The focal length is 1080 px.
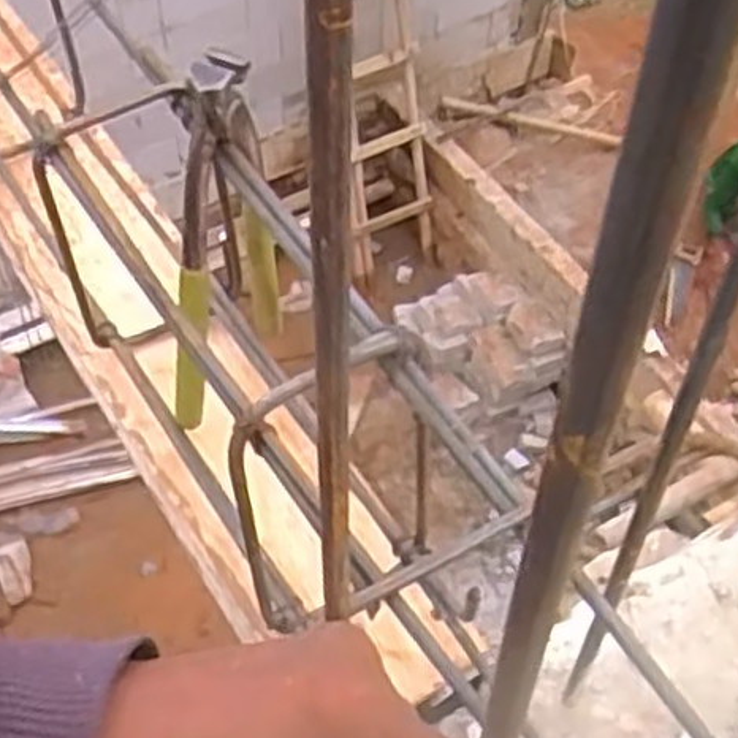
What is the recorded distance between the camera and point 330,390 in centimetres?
23.5

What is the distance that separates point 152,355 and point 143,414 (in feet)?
0.149

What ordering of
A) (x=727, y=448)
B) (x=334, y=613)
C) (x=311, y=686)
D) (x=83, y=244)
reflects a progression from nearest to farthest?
(x=311, y=686) → (x=334, y=613) → (x=727, y=448) → (x=83, y=244)

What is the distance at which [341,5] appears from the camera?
16.3 cm

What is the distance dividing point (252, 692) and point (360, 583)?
9.7 centimetres

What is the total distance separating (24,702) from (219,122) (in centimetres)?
29.2

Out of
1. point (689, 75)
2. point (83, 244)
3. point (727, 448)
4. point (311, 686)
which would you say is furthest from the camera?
point (83, 244)

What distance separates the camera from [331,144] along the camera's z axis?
0.183 meters

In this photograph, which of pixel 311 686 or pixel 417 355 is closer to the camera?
pixel 311 686

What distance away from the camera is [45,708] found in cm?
29.2

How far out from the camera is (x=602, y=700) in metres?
0.578

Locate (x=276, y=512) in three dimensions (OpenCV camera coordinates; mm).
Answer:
(-53, 82, 617)

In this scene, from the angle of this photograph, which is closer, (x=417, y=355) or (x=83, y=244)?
(x=417, y=355)

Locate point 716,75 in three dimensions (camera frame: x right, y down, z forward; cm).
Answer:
(2.8, -2.4, 8.9)

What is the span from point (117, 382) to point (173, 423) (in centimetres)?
6.1

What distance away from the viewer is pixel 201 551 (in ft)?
2.000

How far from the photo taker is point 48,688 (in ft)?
0.978

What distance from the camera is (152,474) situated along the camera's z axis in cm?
63.8

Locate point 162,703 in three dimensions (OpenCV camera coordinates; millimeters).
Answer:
(-57, 92, 291)

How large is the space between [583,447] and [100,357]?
0.583 metres

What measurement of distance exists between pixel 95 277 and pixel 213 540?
222 millimetres

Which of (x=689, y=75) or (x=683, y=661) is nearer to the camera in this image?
(x=689, y=75)

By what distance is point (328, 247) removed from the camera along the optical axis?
0.663ft
